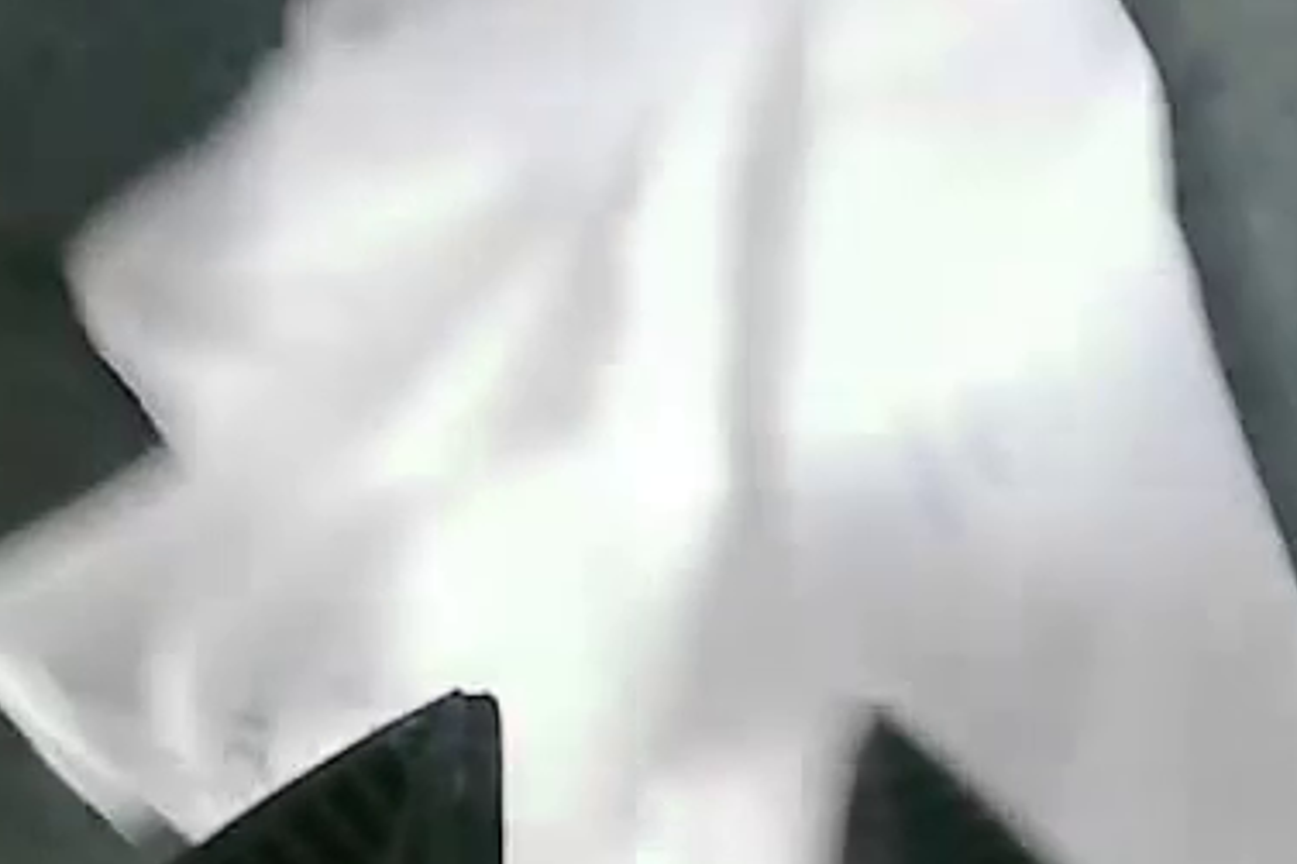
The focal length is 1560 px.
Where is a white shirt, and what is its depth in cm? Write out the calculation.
Location: (686, 490)
Edge pixels: (182, 832), (1175, 214)
Size in pixels = sqrt((1175 - 182)^2 + (832 - 214)^2) = 1170 px
True size ≈ 16.7 cm
Distance from the camera = focal length * true size / size in pixels = 1560 * 16.7 / 1170 = 22.3 cm
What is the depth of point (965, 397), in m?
0.221
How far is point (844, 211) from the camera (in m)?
0.215
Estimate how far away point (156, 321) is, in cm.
21.5
